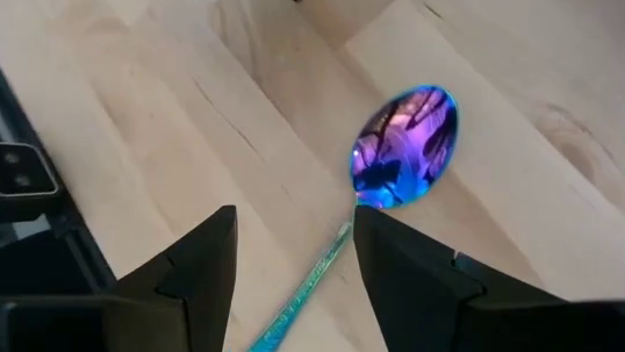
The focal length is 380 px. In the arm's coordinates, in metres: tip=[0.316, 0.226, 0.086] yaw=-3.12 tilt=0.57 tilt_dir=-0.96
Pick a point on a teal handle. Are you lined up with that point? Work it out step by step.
Teal handle: pixel (306, 285)
Where the gripper would land: (347, 207)
Error right in the picture ≈ -0.022 m
Error up in the picture ≈ -0.042 m
Picture right, in the arm's axes = (cos(yaw), sin(yaw)) = (cos(-3.12), sin(-3.12)) = (-1.000, -0.022)
Picture up, in the arm's axes = (-sin(yaw), cos(yaw)) = (0.022, -1.000)
Move = error right · picture right + error up · picture up = -0.022 · (-1.000, -0.022) + (-0.042) · (0.022, -1.000) = (0.021, 0.042) m
New position = tip + move = (0.316, 0.226) + (0.021, 0.042) = (0.337, 0.268) m
Length of the move = √(0.021² + 0.042²) = 0.047 m
Lined up (within 0.02 m)? 0.047 ≥ 0.02, so no
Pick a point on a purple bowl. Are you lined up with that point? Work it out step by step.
Purple bowl: pixel (407, 146)
Where the gripper would land: (347, 207)
Error right in the picture ≈ 0.031 m
Error up in the picture ≈ 0.028 m
Picture right, in the arm's axes = (cos(yaw), sin(yaw)) = (cos(-3.12), sin(-3.12)) = (-1.000, -0.022)
Picture up, in the arm's axes = (-sin(yaw), cos(yaw)) = (0.022, -1.000)
Move = error right · picture right + error up · picture up = 0.031 · (-1.000, -0.022) + 0.028 · (0.022, -1.000) = (-0.030, -0.029) m
New position = tip + move = (0.316, 0.226) + (-0.030, -0.029) = (0.286, 0.197) m
Length of the move = √((-0.030)² + (-0.029)²) = 0.042 m
Lined up (within 0.02 m)? 0.042 ≥ 0.02, so no
